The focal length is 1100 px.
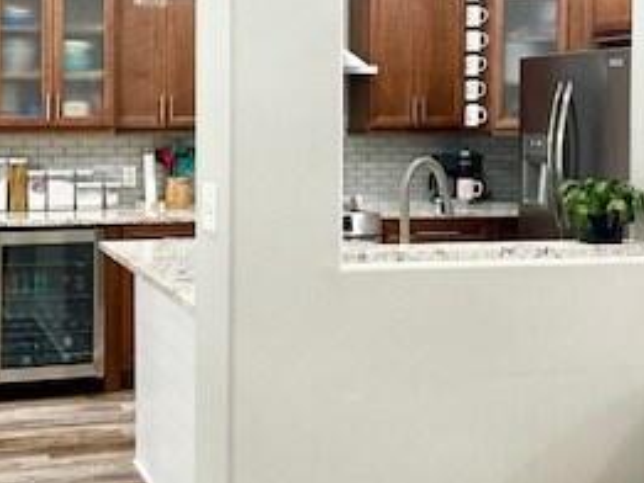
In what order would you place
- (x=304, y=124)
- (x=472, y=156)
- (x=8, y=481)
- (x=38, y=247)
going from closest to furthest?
(x=304, y=124)
(x=8, y=481)
(x=38, y=247)
(x=472, y=156)

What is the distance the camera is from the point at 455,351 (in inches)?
108

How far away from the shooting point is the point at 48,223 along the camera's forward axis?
552 cm

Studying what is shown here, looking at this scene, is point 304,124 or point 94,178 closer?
point 304,124

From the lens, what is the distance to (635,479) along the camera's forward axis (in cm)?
292

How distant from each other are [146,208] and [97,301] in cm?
74

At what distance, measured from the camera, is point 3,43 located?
18.4 feet

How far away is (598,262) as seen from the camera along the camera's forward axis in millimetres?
2840

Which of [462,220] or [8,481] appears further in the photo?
[462,220]

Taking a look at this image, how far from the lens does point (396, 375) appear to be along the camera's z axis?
8.82 ft

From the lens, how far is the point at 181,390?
3668mm

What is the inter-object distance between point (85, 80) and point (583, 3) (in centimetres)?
283

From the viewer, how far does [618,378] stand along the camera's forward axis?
2.89 m

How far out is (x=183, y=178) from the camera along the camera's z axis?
20.4 feet

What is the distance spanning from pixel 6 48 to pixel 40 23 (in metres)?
0.23

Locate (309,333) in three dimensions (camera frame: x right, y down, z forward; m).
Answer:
(-0.03, 0.21, 2.60)

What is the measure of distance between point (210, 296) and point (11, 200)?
11.6ft

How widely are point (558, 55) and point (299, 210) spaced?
144 inches

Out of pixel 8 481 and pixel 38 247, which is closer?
pixel 8 481

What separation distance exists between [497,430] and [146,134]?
389 centimetres

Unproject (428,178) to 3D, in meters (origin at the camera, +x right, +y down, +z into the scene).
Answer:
(0.66, -0.41, 7.06)

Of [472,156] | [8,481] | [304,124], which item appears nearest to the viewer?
[304,124]

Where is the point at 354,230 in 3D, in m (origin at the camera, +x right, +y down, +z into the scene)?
(0.17, -0.07, 6.23)
